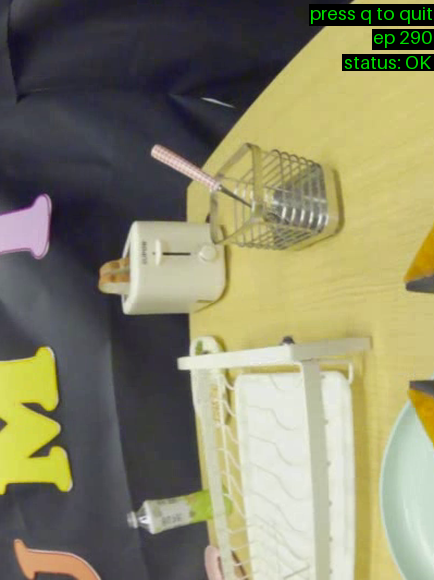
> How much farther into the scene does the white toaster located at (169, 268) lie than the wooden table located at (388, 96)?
0.260 meters
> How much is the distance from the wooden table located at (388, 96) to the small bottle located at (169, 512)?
0.652 meters
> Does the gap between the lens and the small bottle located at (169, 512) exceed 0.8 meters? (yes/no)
no
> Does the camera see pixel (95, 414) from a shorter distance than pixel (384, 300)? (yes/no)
no
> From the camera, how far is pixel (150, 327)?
0.798 meters
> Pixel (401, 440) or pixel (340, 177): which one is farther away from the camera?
pixel (340, 177)
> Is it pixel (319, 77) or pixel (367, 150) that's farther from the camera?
pixel (319, 77)
